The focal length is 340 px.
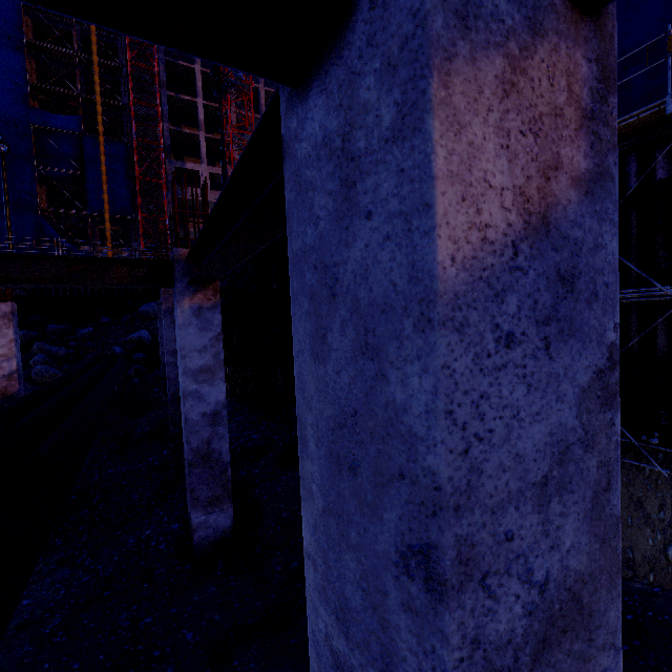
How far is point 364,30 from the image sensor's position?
0.63 meters

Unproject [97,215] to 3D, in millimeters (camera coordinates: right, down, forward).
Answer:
(-25549, -12859, 35938)

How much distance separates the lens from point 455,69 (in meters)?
0.53

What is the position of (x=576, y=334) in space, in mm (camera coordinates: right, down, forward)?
(516, -3, 720)

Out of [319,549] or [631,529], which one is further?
[631,529]

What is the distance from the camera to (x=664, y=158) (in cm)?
825

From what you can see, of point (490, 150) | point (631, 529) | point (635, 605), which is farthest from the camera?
point (631, 529)

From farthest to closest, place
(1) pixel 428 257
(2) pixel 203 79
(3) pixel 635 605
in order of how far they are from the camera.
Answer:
(2) pixel 203 79
(3) pixel 635 605
(1) pixel 428 257

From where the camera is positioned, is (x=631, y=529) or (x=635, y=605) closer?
(x=635, y=605)

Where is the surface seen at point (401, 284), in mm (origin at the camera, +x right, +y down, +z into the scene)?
(115, -91, 588)

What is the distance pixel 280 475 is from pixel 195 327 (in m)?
3.52

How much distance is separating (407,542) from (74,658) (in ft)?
17.0

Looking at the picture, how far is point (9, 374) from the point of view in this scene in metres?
11.4

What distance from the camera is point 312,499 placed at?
3.26 feet

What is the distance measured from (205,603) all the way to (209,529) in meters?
0.93

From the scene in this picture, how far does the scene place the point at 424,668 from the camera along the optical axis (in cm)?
60

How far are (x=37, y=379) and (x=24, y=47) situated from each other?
37.0 metres

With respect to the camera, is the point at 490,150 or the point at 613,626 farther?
the point at 613,626

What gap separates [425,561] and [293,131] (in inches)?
42.0

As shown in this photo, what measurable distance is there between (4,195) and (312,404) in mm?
39198

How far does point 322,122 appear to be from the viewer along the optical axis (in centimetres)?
80

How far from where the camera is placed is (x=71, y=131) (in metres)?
34.1

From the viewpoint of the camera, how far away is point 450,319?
1.75ft
